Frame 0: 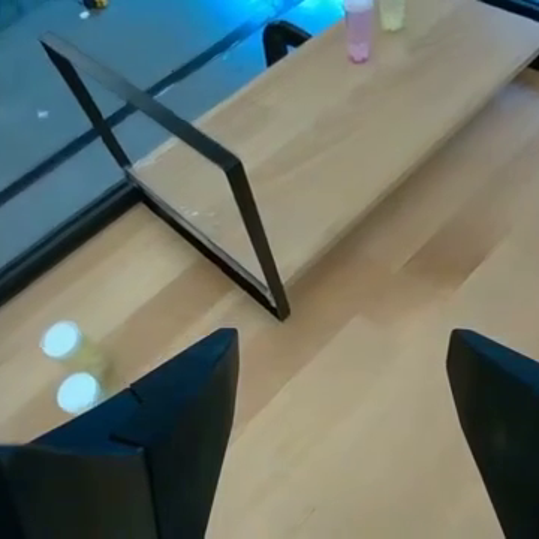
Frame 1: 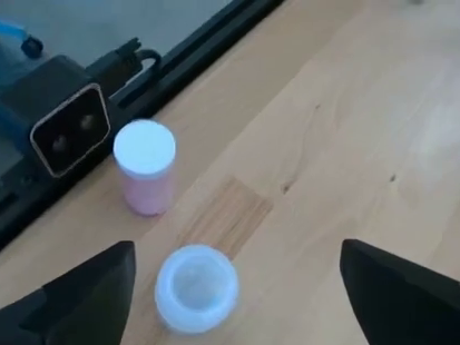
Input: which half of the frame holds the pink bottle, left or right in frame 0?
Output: right
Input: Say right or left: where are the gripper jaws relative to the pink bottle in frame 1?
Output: right
